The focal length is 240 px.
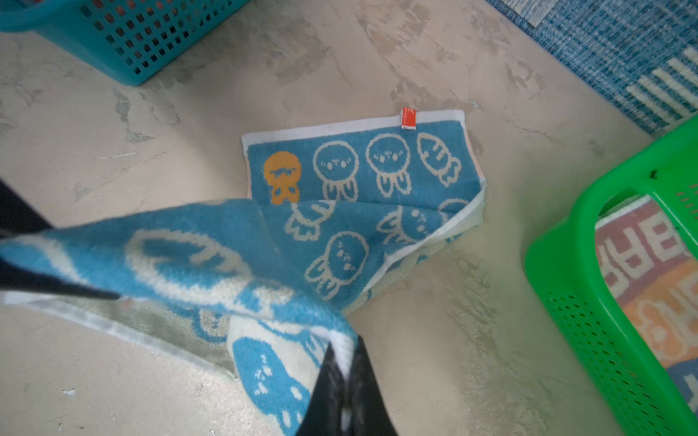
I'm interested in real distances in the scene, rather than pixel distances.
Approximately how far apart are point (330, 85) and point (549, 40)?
1.089 feet

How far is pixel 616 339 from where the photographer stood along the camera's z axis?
157 mm

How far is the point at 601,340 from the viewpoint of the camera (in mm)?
190

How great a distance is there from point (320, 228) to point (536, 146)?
27.7 centimetres

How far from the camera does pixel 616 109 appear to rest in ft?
1.052

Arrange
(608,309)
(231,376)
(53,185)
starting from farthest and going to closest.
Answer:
(53,185) → (231,376) → (608,309)

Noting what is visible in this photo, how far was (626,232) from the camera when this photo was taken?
250 mm

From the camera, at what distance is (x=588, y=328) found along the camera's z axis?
0.197m

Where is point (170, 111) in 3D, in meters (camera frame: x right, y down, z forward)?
(-0.192, -0.107, 0.271)

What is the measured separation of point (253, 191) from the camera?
25.6 centimetres

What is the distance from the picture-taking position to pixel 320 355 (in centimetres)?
12.7

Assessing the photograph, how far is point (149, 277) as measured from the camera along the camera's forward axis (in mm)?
74

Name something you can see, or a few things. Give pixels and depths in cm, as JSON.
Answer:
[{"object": "red tag", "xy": [408, 117], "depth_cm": 28.3}]

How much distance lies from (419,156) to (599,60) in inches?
11.65

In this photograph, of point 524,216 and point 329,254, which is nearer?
point 329,254

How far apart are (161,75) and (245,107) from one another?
4.06 inches

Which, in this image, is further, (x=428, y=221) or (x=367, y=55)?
(x=367, y=55)

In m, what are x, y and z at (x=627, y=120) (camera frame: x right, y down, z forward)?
(0.366, -0.114, 0.317)
